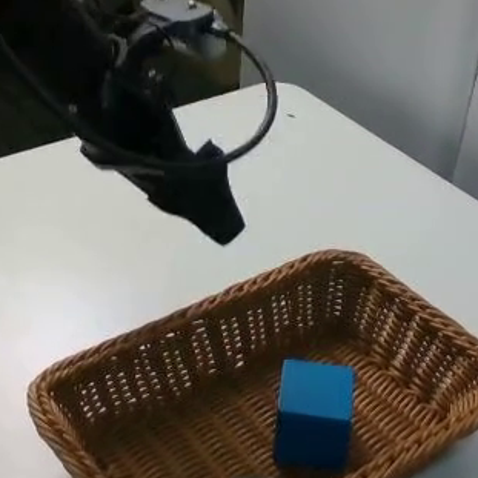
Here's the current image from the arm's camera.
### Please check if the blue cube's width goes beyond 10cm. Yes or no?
No

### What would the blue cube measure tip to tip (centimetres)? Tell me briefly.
7.0cm.

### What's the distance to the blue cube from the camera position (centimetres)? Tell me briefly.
Approximately 63.6cm.

